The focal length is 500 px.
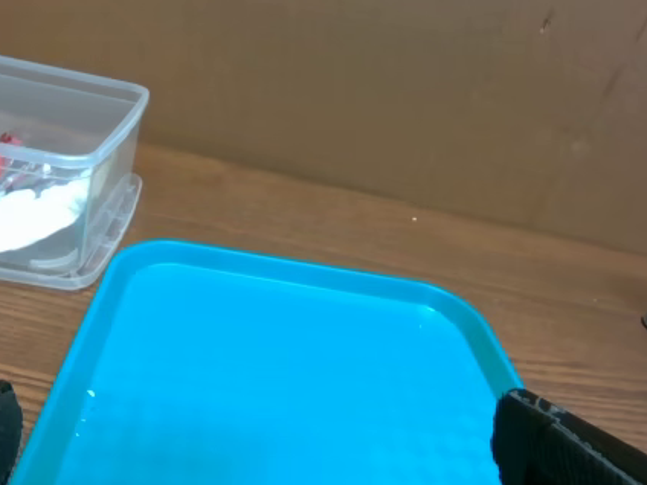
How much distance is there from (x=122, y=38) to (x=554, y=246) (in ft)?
1.845

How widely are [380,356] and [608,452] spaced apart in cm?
30.3

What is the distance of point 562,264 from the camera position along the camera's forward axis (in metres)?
0.601

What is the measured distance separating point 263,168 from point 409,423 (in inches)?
14.60

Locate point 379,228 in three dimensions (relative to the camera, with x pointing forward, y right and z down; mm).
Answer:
(556, 59, -16)

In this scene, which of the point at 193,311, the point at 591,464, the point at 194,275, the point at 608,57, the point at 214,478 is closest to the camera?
the point at 591,464

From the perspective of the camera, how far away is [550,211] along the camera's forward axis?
2.149 feet

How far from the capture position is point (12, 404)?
87 millimetres

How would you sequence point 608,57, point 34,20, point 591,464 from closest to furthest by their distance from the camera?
point 591,464
point 34,20
point 608,57

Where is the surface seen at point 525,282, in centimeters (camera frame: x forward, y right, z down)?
(54.0, 20.5, 4.1)

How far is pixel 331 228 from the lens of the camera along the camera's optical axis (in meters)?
0.527

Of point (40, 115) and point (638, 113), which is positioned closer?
point (40, 115)

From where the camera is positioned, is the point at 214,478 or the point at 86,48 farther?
the point at 86,48

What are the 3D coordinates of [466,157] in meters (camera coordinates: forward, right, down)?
(0.611, 0.166, -0.101)

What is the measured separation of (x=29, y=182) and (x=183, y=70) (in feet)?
0.967

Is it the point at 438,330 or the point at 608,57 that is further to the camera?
the point at 608,57

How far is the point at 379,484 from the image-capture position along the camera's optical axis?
0.282 meters

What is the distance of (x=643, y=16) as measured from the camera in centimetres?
53.8

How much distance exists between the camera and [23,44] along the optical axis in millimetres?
518

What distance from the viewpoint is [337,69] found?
0.549m

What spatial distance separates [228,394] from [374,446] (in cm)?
9.3

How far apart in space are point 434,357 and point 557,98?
357mm

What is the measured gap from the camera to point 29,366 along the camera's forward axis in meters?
0.275
